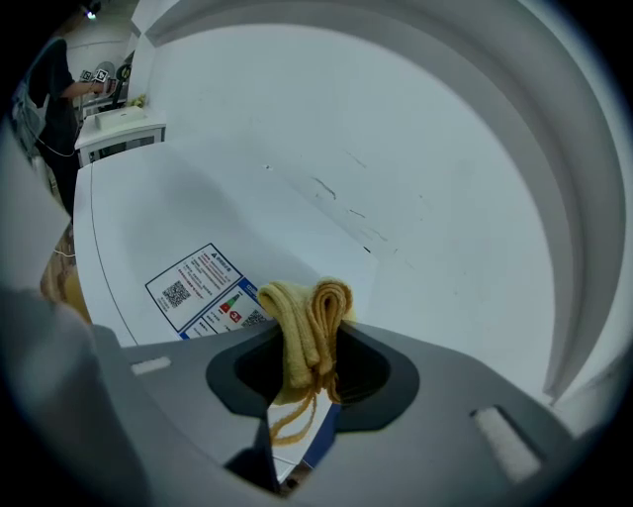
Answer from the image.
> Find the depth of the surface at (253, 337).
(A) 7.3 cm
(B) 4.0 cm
A
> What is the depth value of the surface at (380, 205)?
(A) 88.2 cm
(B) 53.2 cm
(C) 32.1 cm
C
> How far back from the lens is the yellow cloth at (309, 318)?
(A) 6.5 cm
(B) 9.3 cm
B
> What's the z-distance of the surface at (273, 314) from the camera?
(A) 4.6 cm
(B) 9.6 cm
B
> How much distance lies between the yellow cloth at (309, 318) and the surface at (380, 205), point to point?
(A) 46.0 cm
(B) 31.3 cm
B
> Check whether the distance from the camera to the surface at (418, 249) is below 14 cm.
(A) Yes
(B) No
B
